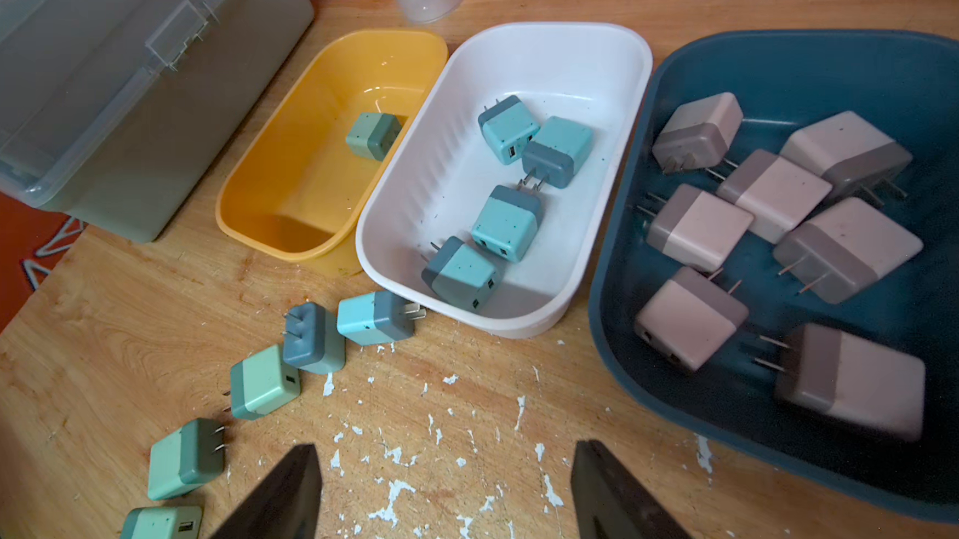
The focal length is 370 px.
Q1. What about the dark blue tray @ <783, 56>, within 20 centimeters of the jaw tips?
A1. no

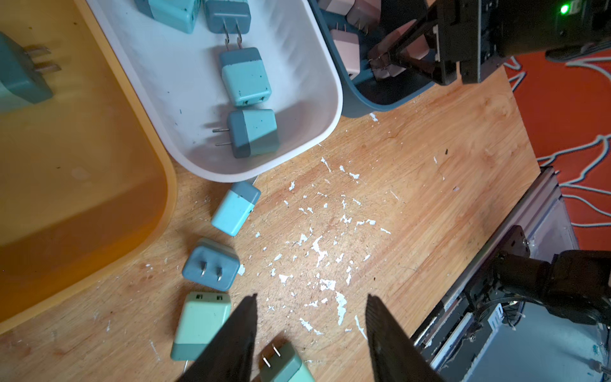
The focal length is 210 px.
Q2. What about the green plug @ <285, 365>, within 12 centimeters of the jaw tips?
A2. no

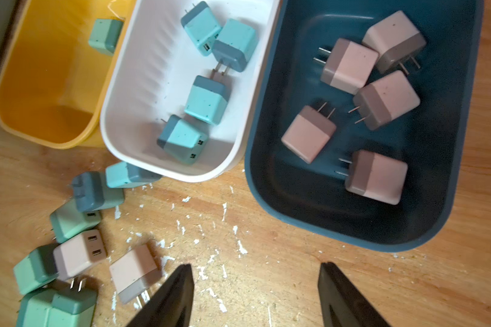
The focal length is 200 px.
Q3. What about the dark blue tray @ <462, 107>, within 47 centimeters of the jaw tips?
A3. yes

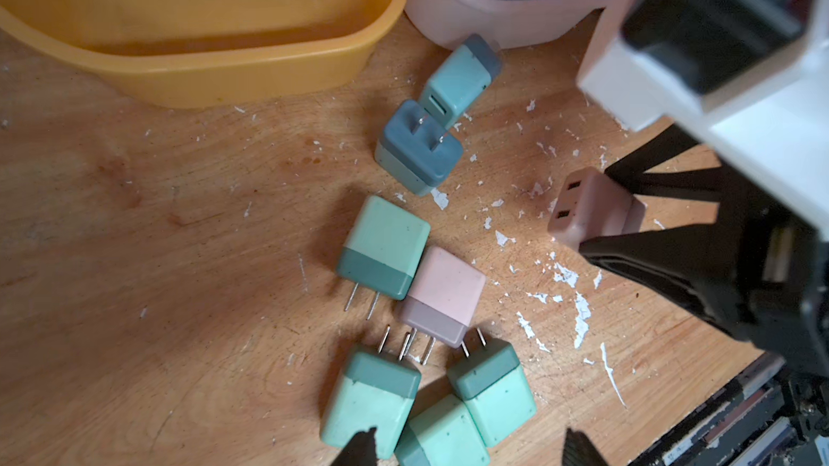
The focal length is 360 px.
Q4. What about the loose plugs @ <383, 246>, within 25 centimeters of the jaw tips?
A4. yes

